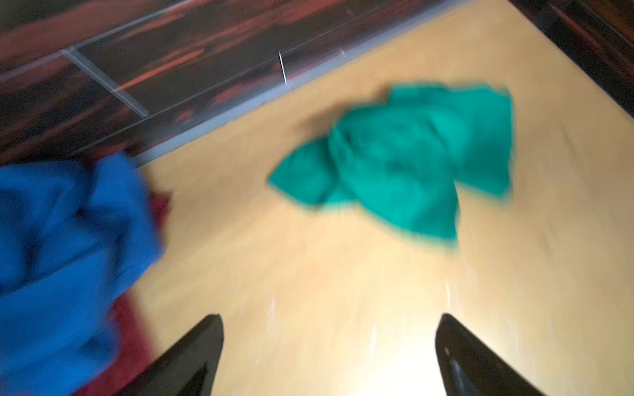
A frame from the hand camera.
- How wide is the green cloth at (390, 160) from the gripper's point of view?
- About 215 millimetres.
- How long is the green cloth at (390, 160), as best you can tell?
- About 341 millimetres.
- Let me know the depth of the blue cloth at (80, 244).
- About 257 millimetres.
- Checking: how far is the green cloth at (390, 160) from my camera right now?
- About 315 millimetres.
